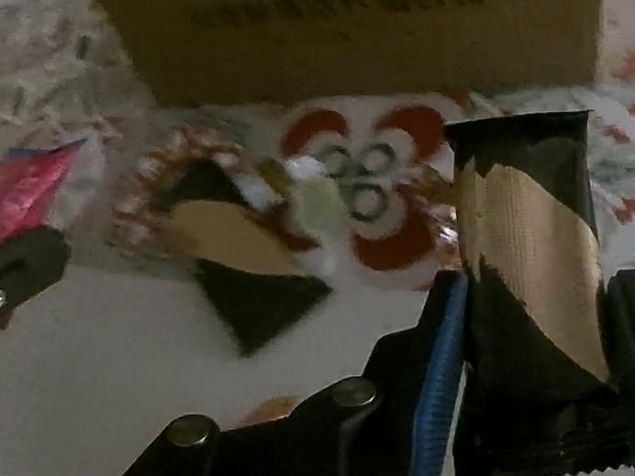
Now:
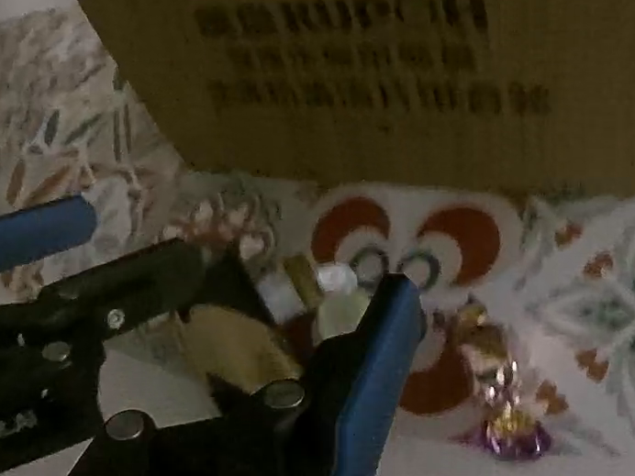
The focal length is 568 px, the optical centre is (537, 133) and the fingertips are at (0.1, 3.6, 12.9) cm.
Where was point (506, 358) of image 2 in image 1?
[461, 206]
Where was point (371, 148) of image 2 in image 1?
[330, 61]
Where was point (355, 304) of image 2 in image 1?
[326, 189]
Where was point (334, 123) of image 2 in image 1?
[299, 38]
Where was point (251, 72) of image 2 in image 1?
out of view
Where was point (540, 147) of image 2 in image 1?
[476, 39]
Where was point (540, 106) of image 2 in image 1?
out of view
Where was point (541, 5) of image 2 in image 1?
out of view
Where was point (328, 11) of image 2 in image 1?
out of view
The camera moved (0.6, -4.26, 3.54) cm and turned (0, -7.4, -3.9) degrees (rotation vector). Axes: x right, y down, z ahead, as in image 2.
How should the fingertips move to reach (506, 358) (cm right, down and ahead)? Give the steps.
Same point in image 1: (461, 206)
Lens distortion: too large to triangulate
Depth by eye ≈ 15.5 cm
Right of the camera ≈ -0.9 cm
Down from the camera ≈ 6.5 cm
From the fingertips = (right, down, depth) − fingertips = (-0.9, 6.5, 15.5) − (0.1, 3.6, 12.9) = (-1.0, 2.9, 2.6) cm
Would the fingertips close on that exact spot? no
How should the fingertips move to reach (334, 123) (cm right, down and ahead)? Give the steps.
Same point in image 1: (299, 38)
Lens distortion: too large to triangulate
Depth by eye ≈ 19.4 cm
Right of the camera ≈ -7.3 cm
Down from the camera ≈ -0.4 cm
From the fingertips = (right, down, depth) − fingertips = (-7.3, -0.4, 19.4) − (0.1, 3.6, 12.9) = (-7.4, -4.0, 6.5) cm
Would the fingertips close on that exact spot? no
